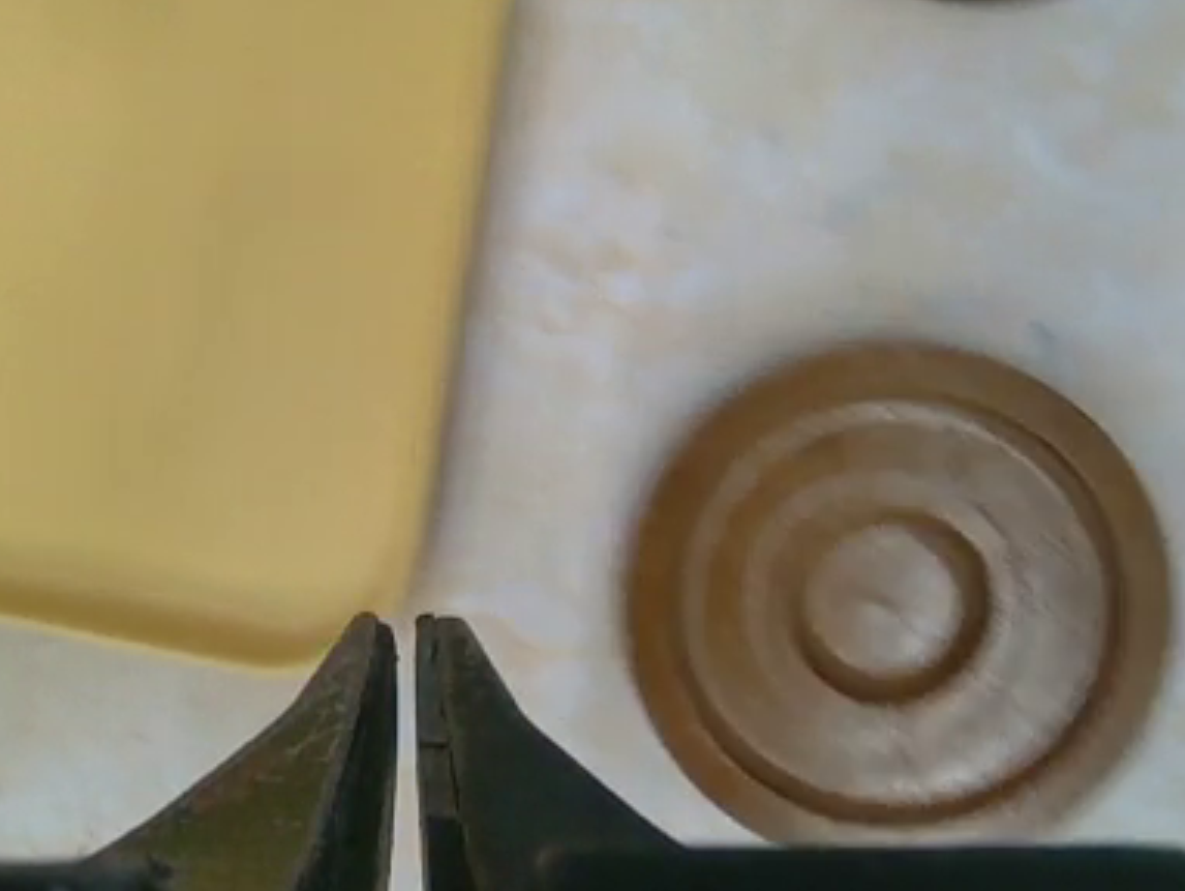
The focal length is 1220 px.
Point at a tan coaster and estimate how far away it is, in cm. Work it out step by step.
Pixel: (898, 578)
Opposite edges: (628, 592), (1167, 592)
Size in pixels = 1167 − 628 = 539 px
Real size ≈ 10.6 cm
Depth = focal length × real size ÷ size in pixels = 1220 × 10.6 ÷ 539 = 24.0 cm
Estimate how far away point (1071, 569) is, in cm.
24.2
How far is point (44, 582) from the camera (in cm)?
29.4
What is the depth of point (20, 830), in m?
0.300
